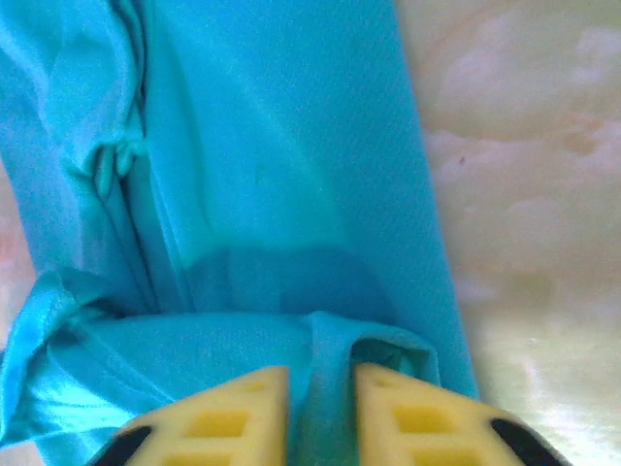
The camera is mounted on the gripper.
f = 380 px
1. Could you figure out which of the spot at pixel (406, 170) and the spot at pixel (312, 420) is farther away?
the spot at pixel (406, 170)
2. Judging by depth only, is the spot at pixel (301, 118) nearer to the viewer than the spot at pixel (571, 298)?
nope
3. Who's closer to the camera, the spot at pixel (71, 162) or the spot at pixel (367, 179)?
the spot at pixel (367, 179)
